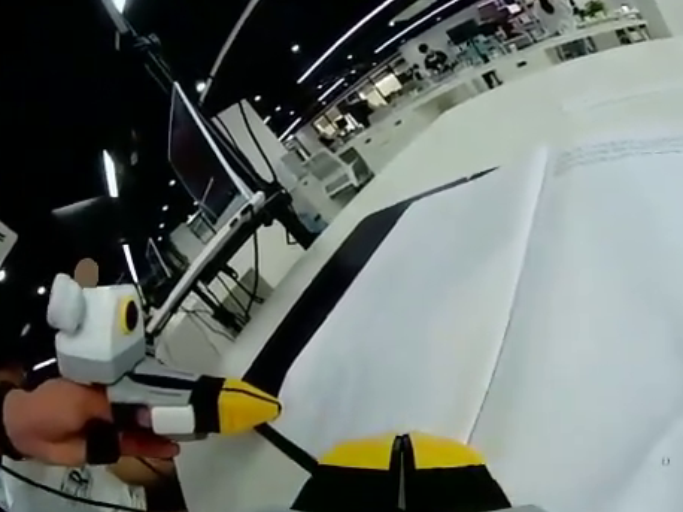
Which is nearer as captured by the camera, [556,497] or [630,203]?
[556,497]

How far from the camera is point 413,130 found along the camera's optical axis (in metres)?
2.416

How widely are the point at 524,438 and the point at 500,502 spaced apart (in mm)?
40

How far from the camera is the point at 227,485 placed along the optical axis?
0.189 metres

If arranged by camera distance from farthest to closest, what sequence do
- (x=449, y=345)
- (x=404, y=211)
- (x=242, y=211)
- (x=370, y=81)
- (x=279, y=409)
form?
1. (x=370, y=81)
2. (x=242, y=211)
3. (x=404, y=211)
4. (x=279, y=409)
5. (x=449, y=345)

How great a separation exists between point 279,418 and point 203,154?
436mm

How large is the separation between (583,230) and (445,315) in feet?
0.305

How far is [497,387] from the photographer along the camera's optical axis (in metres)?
0.105

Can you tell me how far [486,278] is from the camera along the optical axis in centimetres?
16.4

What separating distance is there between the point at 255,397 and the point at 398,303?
12.6 cm

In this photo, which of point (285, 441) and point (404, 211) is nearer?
point (285, 441)

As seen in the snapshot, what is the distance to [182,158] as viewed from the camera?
0.578 meters

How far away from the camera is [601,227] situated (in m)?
0.123

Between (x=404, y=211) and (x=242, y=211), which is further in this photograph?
(x=242, y=211)

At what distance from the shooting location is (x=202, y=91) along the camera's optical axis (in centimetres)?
335.0

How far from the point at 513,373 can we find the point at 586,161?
0.592 ft

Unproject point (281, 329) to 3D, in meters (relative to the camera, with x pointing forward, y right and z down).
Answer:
(0.354, -0.071, 0.082)

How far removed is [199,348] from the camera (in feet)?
4.823

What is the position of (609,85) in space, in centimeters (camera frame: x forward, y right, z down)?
(28.9, 37.0, -27.8)

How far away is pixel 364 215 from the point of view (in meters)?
0.487

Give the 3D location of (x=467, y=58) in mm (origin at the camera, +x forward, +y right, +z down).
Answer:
(4389, 1956, -3514)

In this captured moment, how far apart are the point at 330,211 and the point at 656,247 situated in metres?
3.524

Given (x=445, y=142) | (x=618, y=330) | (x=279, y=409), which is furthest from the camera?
(x=445, y=142)
